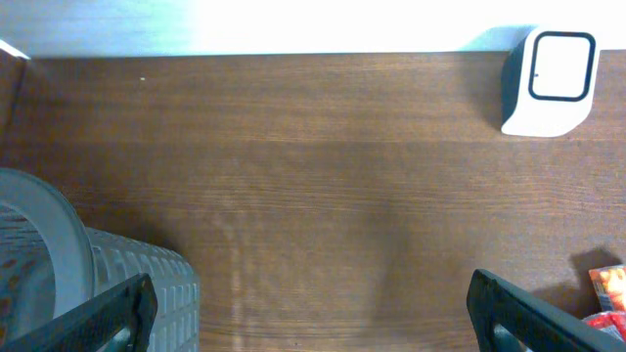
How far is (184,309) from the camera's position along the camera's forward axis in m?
0.364

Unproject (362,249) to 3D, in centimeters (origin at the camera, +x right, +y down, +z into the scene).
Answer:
(6.5, 9.9, 43.2)

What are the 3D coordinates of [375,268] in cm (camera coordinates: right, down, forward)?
(8.1, 12.3, 42.5)

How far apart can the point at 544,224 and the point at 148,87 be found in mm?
624

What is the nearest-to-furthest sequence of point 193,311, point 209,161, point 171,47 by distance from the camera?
point 193,311
point 209,161
point 171,47

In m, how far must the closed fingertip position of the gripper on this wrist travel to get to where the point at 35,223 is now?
0.167

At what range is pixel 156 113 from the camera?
19.55 inches

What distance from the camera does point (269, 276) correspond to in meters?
0.429

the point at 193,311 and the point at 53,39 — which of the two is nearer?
the point at 193,311

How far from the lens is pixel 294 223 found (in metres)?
0.445

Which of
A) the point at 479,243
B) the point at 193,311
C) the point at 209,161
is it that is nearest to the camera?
the point at 193,311

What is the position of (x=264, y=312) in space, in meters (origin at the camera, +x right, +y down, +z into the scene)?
(-0.066, 0.179, 0.418)

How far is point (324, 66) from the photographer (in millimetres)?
503

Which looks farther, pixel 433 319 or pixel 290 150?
pixel 290 150

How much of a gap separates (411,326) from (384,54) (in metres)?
0.400

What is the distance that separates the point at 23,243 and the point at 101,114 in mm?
232

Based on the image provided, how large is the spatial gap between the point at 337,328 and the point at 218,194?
0.246 metres

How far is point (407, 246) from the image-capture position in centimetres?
43.0

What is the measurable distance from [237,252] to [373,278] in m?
0.188

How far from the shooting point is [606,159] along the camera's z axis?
0.447m

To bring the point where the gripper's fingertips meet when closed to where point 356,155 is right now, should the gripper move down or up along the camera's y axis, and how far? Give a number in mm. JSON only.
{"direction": "up", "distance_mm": 64}

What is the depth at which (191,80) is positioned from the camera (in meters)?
0.508

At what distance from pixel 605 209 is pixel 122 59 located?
30.07 inches

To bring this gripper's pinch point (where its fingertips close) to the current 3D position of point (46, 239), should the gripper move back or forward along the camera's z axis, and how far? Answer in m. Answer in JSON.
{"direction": "forward", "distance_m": 0.072}

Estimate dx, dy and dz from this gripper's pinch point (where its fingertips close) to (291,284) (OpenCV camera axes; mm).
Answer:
(-29, 110, 330)

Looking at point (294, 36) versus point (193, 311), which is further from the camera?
point (294, 36)

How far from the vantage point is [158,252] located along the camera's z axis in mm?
349
